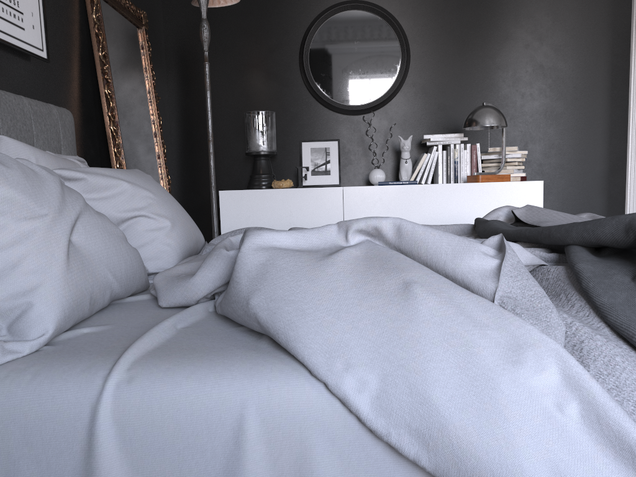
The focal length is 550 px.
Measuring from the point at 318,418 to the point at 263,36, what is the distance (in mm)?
4226

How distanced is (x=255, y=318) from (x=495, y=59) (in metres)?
4.21

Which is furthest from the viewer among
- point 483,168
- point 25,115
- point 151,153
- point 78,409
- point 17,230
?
point 483,168

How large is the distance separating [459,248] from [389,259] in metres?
0.15

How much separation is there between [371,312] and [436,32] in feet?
13.5

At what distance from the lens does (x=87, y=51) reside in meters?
3.16

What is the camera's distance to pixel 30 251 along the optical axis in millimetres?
1172

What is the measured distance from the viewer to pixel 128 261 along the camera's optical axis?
1512 millimetres

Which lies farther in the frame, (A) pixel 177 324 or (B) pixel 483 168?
(B) pixel 483 168

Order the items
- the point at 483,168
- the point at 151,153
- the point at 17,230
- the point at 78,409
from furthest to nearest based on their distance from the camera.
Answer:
the point at 483,168 > the point at 151,153 > the point at 17,230 > the point at 78,409

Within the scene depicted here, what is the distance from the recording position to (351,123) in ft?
15.3

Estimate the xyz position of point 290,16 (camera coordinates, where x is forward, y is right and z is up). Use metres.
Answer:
(4.58, -0.23, 1.94)

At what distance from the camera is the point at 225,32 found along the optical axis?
461cm

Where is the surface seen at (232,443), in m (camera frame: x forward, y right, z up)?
(0.96, -0.15, -0.34)

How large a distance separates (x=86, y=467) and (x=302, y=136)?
3.97 metres

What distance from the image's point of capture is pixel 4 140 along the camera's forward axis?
1889mm

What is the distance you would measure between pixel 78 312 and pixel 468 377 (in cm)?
86

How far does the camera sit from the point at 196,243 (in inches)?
87.5

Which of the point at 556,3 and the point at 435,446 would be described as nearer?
the point at 435,446

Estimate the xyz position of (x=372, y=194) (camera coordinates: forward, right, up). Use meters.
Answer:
(4.08, 0.41, 0.41)

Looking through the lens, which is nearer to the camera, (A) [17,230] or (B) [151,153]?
(A) [17,230]

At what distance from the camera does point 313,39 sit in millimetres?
4570

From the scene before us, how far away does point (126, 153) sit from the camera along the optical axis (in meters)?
3.40
